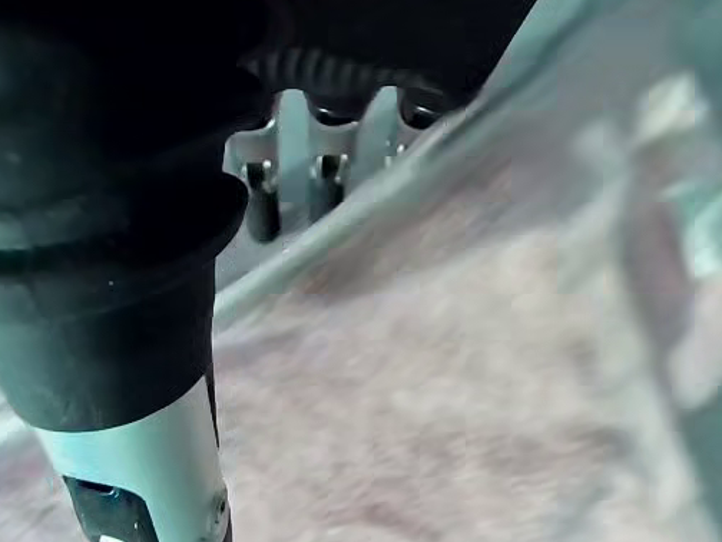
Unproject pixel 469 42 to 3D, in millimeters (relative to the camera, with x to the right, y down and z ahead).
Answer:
(18, -39, 79)

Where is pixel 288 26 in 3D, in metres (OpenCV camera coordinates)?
(-0.011, -0.035, 0.063)

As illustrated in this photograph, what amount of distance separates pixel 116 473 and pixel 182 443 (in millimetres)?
11

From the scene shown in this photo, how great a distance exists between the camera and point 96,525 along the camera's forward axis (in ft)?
0.237

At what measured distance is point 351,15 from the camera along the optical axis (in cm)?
6.7

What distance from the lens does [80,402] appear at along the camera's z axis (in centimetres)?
6.0

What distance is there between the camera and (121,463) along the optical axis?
0.067 m

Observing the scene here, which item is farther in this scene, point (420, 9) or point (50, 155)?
point (420, 9)

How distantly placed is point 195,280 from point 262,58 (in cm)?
3.4

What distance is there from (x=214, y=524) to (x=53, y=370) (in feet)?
0.167

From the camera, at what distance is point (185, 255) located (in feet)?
0.185

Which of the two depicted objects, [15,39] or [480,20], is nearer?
[15,39]

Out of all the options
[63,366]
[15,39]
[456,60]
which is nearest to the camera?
[15,39]

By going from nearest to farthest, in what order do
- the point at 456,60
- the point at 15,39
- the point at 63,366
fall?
the point at 15,39
the point at 63,366
the point at 456,60

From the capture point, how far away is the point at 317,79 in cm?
7.6

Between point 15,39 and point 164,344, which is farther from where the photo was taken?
point 164,344

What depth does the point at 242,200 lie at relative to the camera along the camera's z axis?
65mm

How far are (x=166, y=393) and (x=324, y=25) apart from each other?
62mm

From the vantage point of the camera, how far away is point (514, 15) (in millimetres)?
77

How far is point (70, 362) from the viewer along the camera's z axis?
0.184ft

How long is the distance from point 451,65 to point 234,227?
0.165 feet

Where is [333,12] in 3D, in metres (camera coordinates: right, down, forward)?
(-0.004, -0.038, 0.065)
